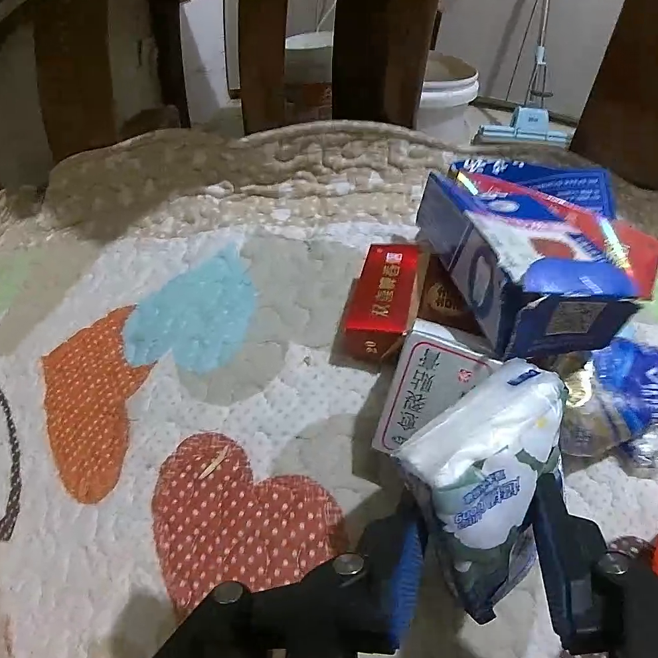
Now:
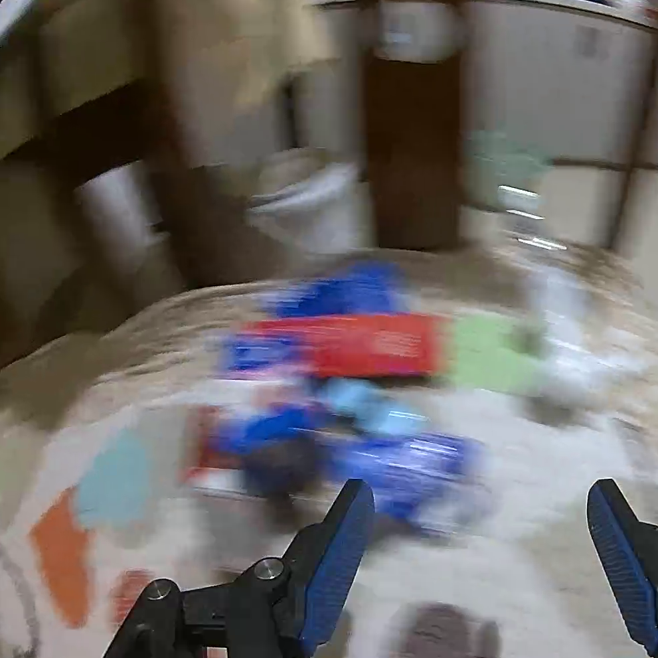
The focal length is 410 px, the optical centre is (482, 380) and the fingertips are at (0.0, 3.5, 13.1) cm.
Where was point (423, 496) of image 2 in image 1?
out of view
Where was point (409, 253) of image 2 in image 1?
[617, 179]
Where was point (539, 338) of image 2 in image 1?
out of view
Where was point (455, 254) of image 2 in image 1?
[652, 198]
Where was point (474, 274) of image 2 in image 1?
out of view
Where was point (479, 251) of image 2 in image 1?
out of view
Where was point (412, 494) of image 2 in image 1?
[656, 412]
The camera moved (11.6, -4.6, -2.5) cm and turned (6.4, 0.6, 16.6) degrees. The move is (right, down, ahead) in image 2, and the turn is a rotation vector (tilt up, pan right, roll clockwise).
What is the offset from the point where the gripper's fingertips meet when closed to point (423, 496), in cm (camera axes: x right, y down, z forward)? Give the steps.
In image 1: out of view, so can't triangulate
Estimated depth ≈ 20.0 cm
Right of the camera ≈ -3.0 cm
Down from the camera ≈ 5.9 cm
Offset = (right, down, depth) − fingertips = (-3.0, 5.9, 20.0) − (0.0, 3.5, 13.1) = (-3.0, 2.4, 6.9) cm
If I closed now, would that point be between the fingertips? no
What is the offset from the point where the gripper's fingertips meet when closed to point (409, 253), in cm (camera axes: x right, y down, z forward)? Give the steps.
In image 1: (617, 179)
Lens distortion: too large to triangulate
Estimated depth ≈ 33.1 cm
Right of the camera ≈ -6.2 cm
Down from the camera ≈ -10.7 cm
Offset = (right, down, depth) − fingertips = (-6.2, -10.7, 33.1) − (0.0, 3.5, 13.1) = (-6.2, -14.2, 20.0) cm
If I closed now, would that point be between the fingertips? no
